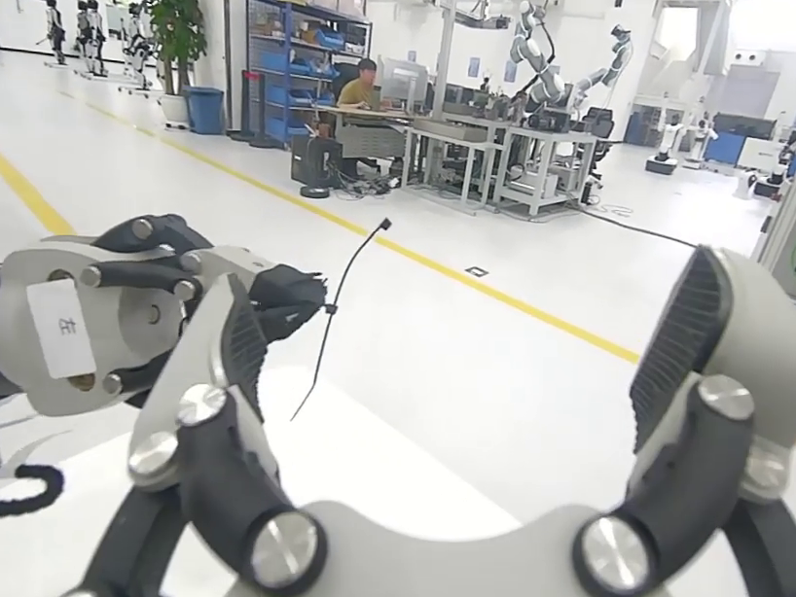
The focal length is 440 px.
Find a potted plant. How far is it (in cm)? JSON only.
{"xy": [171, 5], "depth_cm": 469.3}
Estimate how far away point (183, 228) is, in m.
0.184
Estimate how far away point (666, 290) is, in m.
2.951
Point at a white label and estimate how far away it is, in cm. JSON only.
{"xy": [54, 304], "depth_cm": 17.0}
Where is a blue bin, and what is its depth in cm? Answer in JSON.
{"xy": [206, 119], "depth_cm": 498.3}
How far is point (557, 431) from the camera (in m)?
1.588
